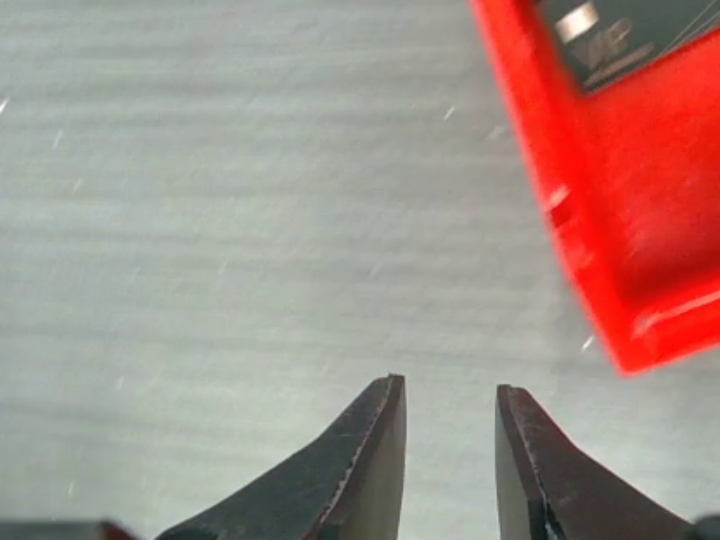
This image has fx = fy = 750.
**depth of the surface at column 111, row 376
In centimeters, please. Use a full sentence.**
The depth of the surface at column 111, row 376 is 37.1 cm.

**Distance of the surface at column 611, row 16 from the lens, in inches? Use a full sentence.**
Looking through the camera, the surface at column 611, row 16 is about 10.7 in away.

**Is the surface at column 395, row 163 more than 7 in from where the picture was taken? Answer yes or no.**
Yes

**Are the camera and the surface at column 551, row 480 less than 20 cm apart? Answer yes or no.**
Yes

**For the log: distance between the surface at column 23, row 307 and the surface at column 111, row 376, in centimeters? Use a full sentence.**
The actual distance between the surface at column 23, row 307 and the surface at column 111, row 376 is close to 6.1 cm.

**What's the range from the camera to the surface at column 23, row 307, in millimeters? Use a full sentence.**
The estimated depth of the surface at column 23, row 307 from the camera is 392 mm.

